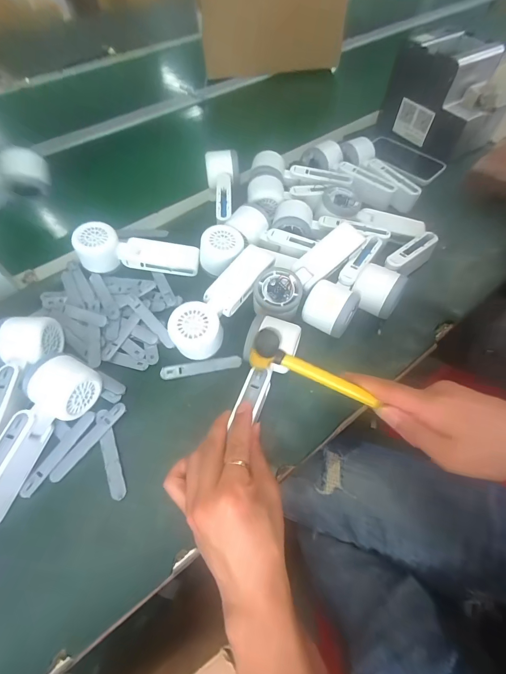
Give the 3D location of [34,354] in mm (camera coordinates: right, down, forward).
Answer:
(-244, 19, 368)

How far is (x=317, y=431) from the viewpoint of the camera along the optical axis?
35.3cm

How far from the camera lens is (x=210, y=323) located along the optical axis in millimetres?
369

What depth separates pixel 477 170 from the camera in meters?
0.550

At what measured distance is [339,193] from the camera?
493 millimetres

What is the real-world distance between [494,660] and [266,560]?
10.25 inches

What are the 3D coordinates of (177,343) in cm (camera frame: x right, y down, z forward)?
(-8.3, 0.7, 36.3)

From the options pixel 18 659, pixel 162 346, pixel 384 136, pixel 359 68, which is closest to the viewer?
pixel 18 659

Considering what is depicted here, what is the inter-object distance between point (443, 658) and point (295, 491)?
203mm

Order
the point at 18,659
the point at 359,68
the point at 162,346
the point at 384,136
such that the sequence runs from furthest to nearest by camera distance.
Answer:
the point at 359,68 > the point at 384,136 > the point at 162,346 > the point at 18,659

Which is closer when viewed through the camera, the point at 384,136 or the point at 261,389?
the point at 261,389

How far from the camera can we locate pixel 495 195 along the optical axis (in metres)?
0.538

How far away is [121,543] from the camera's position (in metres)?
0.303

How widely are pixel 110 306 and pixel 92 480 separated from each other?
0.204 m

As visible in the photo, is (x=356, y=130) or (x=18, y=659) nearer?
(x=18, y=659)

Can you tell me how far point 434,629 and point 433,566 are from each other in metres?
0.059

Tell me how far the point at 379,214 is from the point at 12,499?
1.881 ft

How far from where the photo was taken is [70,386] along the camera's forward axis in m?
0.337

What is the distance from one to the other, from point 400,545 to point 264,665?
0.764 feet

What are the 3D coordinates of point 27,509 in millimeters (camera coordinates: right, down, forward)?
(-214, 163, 314)

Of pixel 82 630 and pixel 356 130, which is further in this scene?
pixel 356 130

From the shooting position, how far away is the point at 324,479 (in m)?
0.422

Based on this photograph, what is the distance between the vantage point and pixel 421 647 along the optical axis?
0.337 metres
